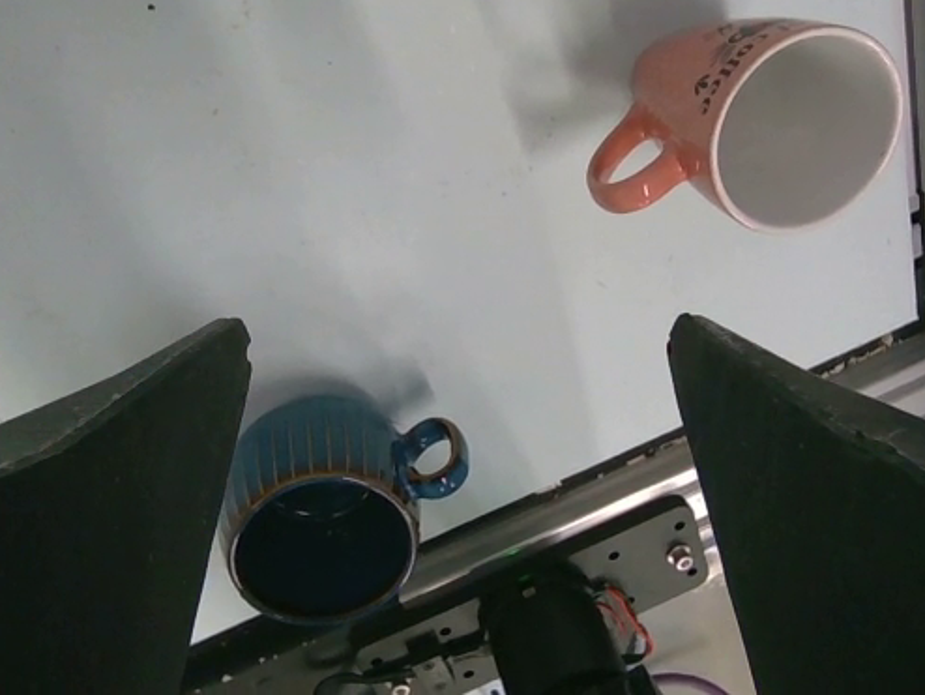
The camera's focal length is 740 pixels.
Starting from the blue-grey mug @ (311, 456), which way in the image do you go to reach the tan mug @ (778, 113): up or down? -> Up
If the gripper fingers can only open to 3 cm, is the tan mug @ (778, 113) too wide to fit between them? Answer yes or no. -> Yes
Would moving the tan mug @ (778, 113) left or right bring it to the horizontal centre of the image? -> Left
